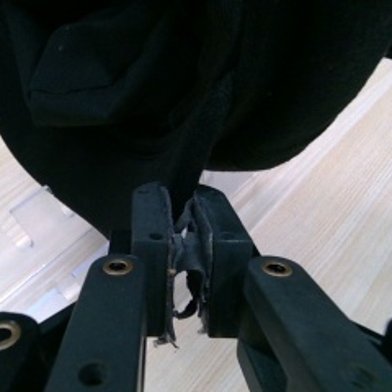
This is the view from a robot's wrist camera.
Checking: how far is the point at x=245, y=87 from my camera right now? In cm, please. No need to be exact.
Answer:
10cm from the camera.
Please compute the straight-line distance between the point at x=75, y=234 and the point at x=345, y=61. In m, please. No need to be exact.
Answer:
Roughly 0.22m in a straight line.
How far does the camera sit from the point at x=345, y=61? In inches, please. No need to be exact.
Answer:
It's about 4in away.
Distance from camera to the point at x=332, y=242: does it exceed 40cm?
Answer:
No.
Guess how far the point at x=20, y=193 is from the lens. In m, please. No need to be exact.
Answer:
Approximately 0.30m.
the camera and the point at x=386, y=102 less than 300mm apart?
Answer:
No.
